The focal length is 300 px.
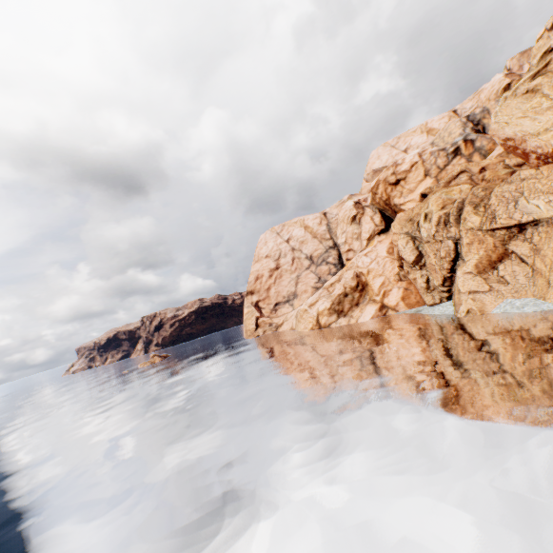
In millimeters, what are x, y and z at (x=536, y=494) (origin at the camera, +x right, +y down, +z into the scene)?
(7748, 6504, 9456)

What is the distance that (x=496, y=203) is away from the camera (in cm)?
3538

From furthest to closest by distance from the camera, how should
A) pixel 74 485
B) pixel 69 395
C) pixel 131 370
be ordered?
pixel 131 370 > pixel 69 395 > pixel 74 485

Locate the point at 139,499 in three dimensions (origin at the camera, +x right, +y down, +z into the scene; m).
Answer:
(-6.96, 11.26, 15.52)

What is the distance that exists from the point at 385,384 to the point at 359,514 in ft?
37.6

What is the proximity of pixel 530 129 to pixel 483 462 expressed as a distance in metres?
41.0

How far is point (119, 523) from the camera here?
46.0ft

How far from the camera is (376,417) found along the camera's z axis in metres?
16.9

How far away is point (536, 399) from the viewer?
14246 millimetres

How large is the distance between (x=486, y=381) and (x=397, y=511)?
1056cm

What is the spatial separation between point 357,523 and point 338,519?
0.69 m

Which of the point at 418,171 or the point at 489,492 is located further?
the point at 418,171

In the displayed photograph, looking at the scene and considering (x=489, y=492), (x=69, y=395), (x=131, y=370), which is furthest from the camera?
(x=131, y=370)

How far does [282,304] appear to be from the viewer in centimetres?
7944

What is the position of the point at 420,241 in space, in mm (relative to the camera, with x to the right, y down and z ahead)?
(19182, -4744, 41168)

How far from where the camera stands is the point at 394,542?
9232mm

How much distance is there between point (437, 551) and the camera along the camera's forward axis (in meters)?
8.59

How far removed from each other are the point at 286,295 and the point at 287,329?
15670 mm

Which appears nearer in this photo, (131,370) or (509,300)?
(509,300)

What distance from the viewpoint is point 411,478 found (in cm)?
1158

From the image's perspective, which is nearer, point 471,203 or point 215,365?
point 471,203

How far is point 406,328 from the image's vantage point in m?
34.9

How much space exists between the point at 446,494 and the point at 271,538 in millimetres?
6057
